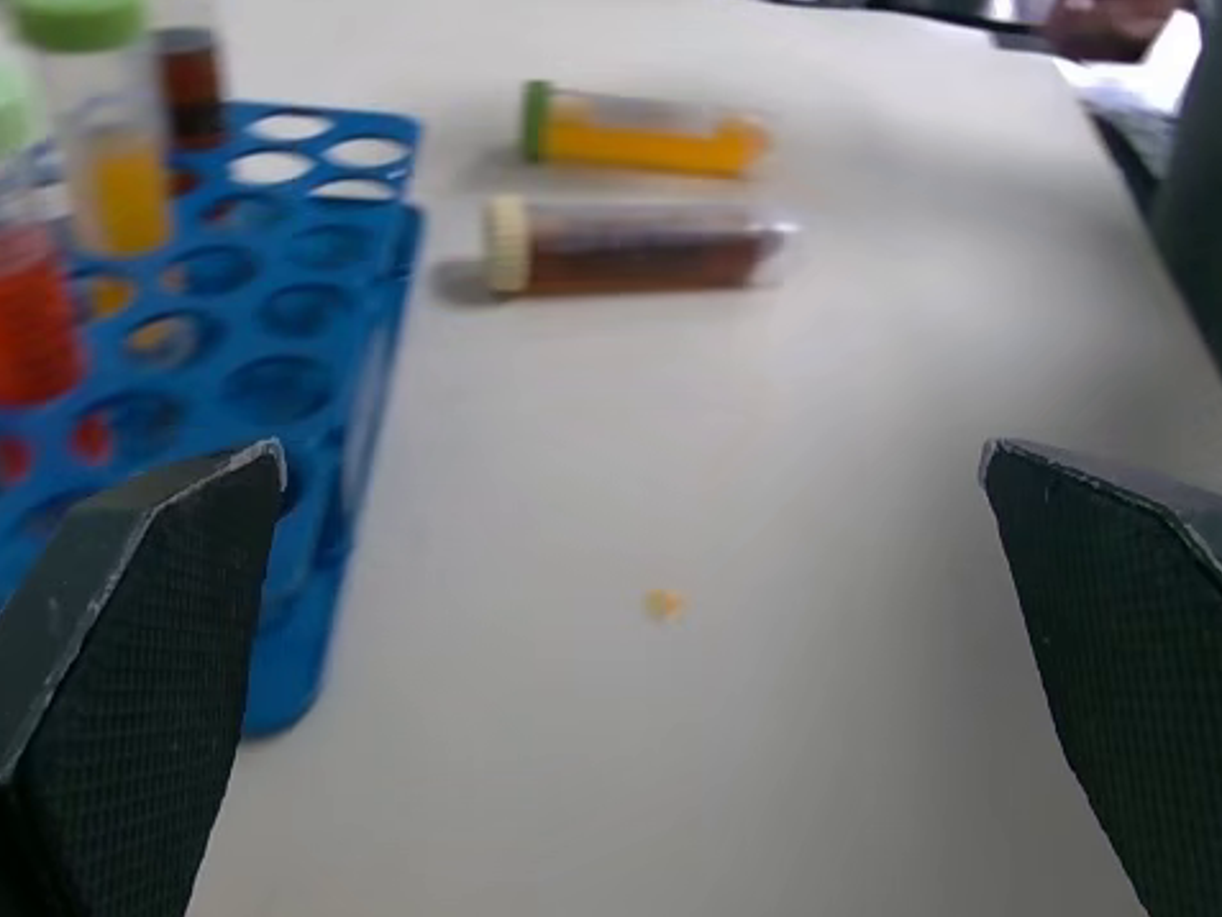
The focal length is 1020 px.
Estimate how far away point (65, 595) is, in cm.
6.6
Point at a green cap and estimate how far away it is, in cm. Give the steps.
Position in the image: (73, 11)
Endpoints: (11, 10), (144, 10)
Size in pixels = 144 - 11 = 133 px
Physical size ≈ 3.2 cm
Distance from the camera = focal length * physical size / size in pixels = 1020 * 3.2 / 133 = 24.5 cm
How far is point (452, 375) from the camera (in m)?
0.334
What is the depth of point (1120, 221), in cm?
46.9
